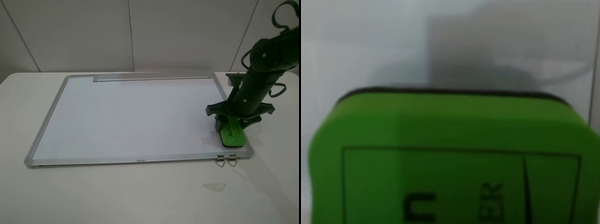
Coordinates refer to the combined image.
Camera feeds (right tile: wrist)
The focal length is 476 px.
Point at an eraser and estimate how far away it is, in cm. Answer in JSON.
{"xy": [457, 223], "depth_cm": 9.3}
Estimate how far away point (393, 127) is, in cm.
8.8
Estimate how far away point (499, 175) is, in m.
0.09
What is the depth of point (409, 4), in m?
0.13
